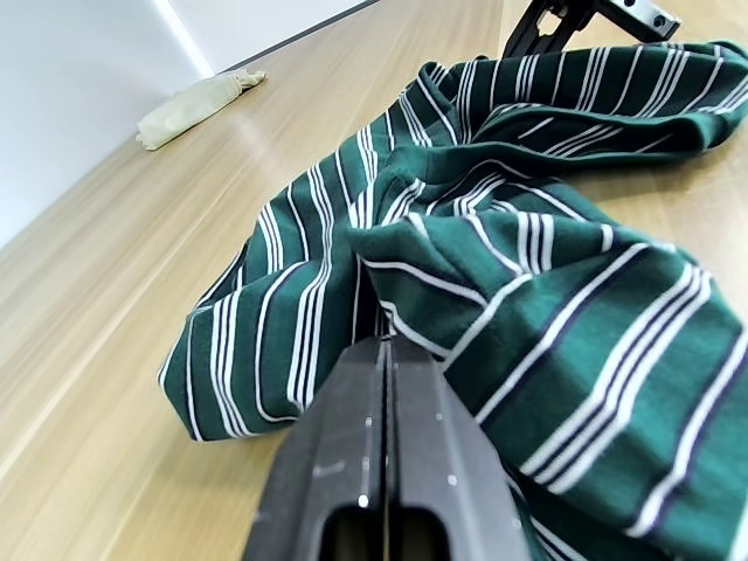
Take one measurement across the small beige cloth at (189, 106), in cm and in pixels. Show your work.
Real span ≈ 20.3 cm
Endpoints: (137, 139), (246, 71)
Span in the image = √((246 − 137)² + (139 − 71)²) = 128 px
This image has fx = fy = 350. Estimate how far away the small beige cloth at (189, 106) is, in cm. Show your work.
Distance = focal length × real span / span in the image = 350 × 20.3 / 128 = 55.5 cm
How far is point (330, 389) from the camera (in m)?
0.064
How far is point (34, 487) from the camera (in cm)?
18.6
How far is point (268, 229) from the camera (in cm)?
20.4
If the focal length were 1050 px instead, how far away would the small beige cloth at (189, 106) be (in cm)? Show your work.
Distance = focal length × real span / span in the image = 1050 × 20.3 / 128 = 166.5 cm
